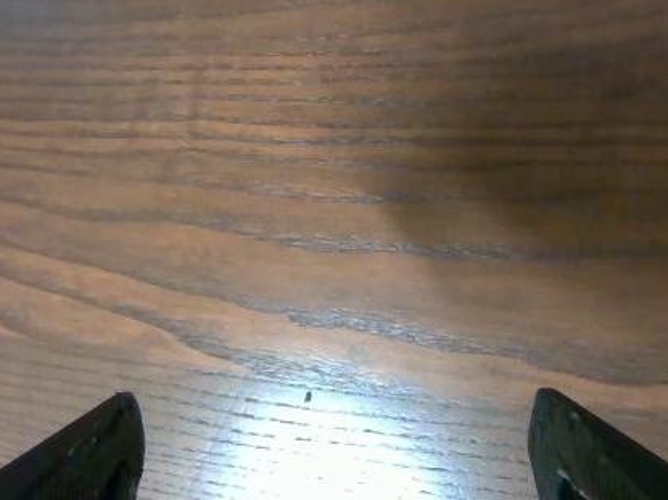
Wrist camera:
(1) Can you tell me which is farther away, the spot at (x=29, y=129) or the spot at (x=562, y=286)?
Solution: The spot at (x=29, y=129)
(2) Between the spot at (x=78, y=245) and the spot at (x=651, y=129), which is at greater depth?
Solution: The spot at (x=78, y=245)
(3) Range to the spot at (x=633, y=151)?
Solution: 15.3 cm
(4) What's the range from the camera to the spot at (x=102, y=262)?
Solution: 20.1 cm
